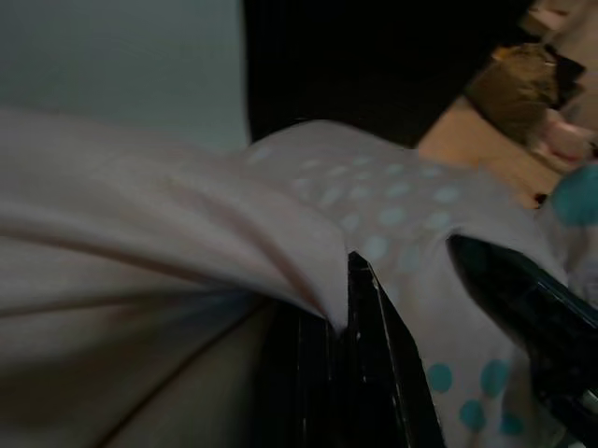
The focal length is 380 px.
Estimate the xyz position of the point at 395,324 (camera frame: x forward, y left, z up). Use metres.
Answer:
(0.076, -0.019, -0.020)

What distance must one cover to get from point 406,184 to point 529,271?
68mm

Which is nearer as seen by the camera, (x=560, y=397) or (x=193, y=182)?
(x=193, y=182)

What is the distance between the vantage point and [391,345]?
0.239 ft

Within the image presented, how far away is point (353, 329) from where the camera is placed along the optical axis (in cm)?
7.4

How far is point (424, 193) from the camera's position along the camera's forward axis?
0.18m

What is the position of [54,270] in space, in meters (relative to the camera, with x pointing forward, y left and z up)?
(0.074, 0.048, -0.009)

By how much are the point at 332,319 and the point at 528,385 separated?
95 mm

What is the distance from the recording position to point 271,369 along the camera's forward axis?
0.233 feet

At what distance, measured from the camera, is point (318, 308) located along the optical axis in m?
0.08

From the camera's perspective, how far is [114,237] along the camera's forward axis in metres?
0.08

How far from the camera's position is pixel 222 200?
82 millimetres

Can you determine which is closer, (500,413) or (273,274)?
(273,274)

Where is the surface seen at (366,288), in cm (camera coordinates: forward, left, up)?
(8.0, -1.4, -1.4)

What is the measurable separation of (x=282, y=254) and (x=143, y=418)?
4.5cm

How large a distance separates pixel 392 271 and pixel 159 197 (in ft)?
0.29

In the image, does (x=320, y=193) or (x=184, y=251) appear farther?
(x=320, y=193)

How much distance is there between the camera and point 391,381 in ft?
0.22

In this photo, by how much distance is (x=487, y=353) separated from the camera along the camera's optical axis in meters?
0.13

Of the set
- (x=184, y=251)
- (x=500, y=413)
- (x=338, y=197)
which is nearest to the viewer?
(x=184, y=251)

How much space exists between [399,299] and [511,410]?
0.05 metres

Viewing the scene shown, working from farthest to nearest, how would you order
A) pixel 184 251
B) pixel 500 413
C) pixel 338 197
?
pixel 338 197, pixel 500 413, pixel 184 251

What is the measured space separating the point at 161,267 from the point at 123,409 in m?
0.03
